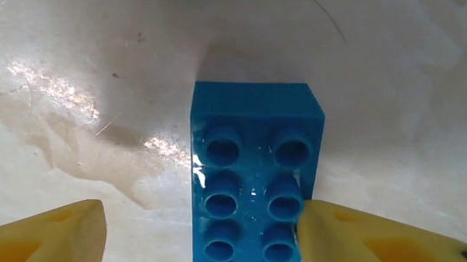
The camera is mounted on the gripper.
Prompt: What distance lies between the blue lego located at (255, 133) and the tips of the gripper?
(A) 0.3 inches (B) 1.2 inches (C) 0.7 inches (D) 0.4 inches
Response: B

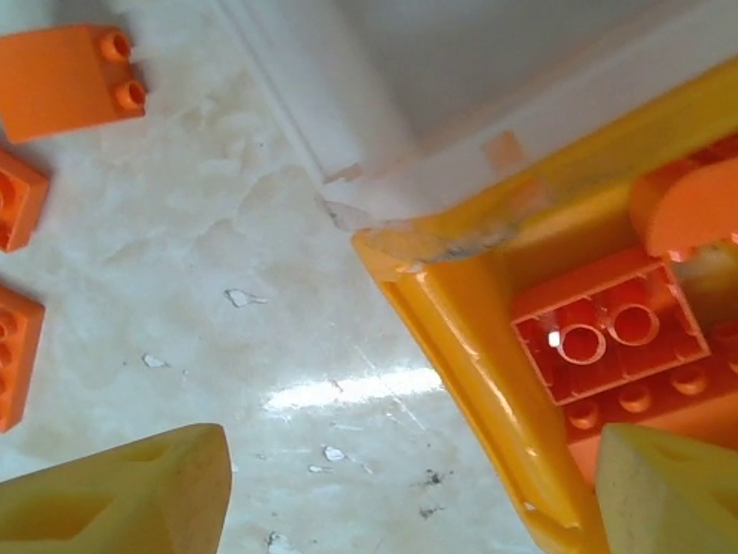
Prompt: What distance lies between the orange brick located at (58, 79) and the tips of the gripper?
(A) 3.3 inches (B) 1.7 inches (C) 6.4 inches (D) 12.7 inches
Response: C

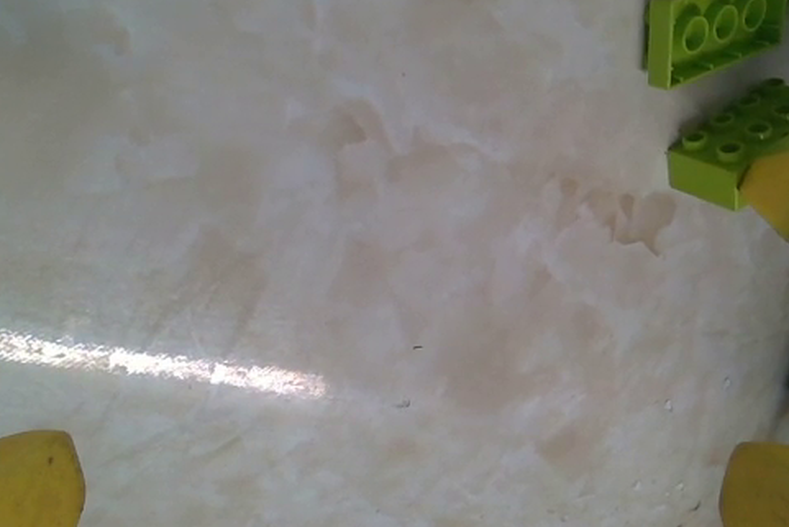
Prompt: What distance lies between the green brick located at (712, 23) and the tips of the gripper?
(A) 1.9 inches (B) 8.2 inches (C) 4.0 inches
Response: B

